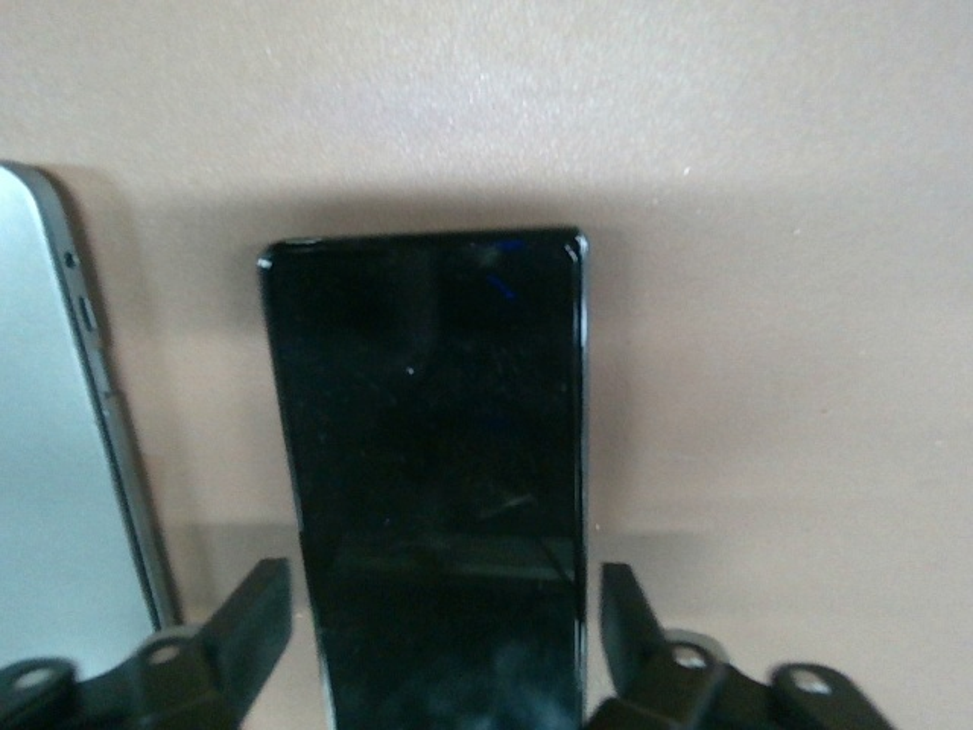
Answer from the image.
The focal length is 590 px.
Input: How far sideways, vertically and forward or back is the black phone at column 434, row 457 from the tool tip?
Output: The black phone at column 434, row 457 is 0.2 cm left, 4.4 cm up and 2.9 cm back.
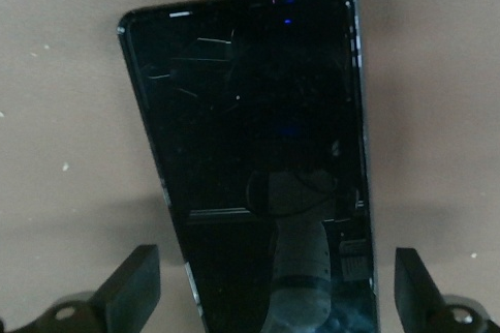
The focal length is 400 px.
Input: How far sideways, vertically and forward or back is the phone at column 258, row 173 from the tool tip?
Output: The phone at column 258, row 173 is 0.5 cm left, 4.5 cm up and 3.4 cm back.
